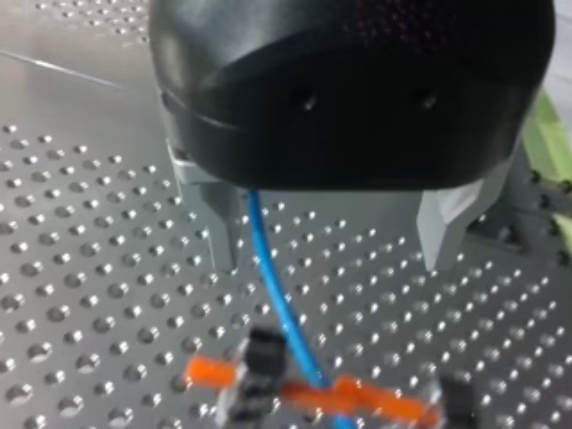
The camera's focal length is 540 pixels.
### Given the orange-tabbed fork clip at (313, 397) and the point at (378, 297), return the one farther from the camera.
the point at (378, 297)

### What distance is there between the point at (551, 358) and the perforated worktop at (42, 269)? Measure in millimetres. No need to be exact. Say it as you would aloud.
two hundred seventy-six millimetres

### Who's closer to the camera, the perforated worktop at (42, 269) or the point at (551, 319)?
the perforated worktop at (42, 269)

